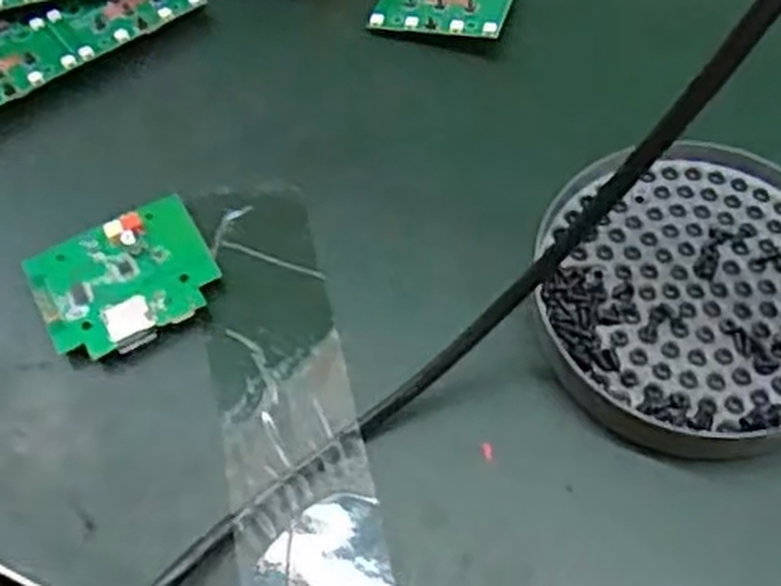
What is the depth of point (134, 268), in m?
0.334
